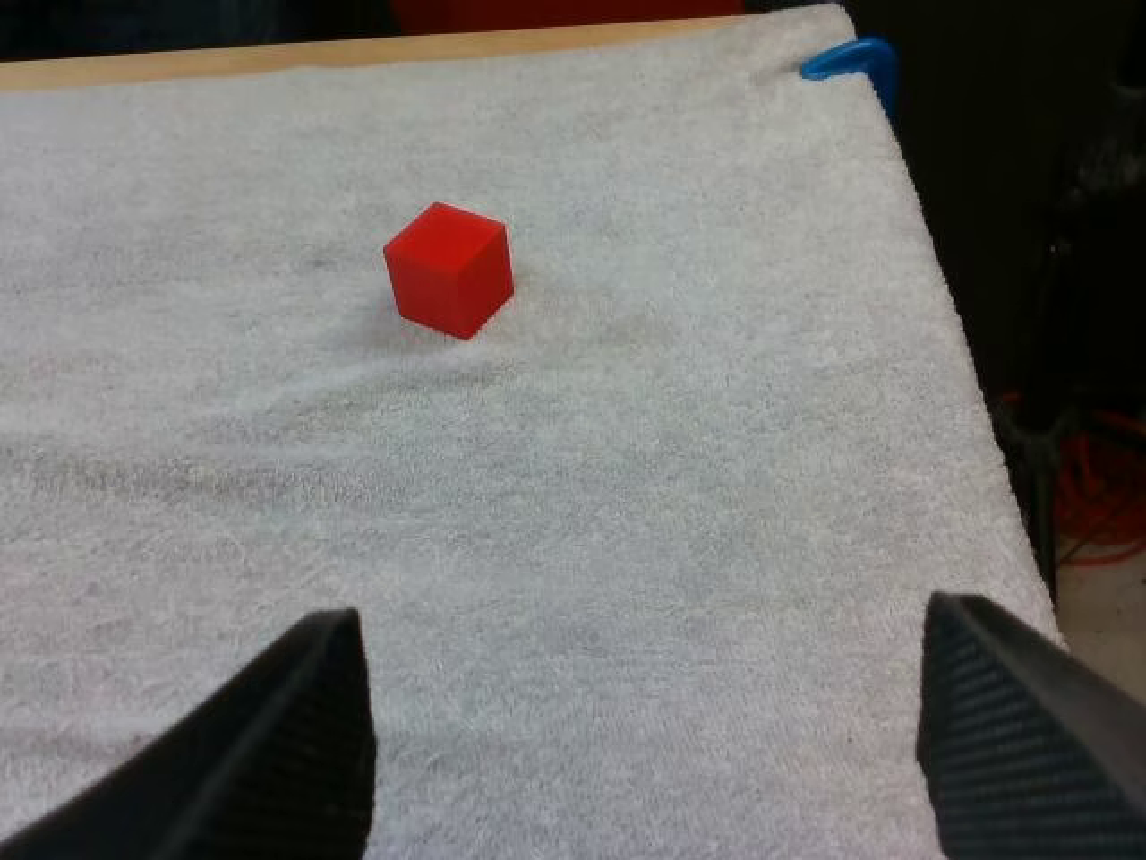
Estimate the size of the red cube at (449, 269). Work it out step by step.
Physical size ≈ 6.1 cm
Endpoints: (386, 247), (512, 292)
Size in the image = √((512 − 386)² + (292 − 247)²) = 134 px
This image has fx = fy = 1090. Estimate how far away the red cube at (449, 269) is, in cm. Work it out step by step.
Depth = focal length × physical size ÷ size in the image = 1090 × 6.1 ÷ 134 = 49.6 cm
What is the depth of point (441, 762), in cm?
34.9
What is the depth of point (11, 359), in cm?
49.7
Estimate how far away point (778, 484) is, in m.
0.419
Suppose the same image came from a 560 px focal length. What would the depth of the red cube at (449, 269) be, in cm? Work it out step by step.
Depth = focal length × physical size ÷ size in the image = 560 × 6.1 ÷ 134 = 25.5 cm
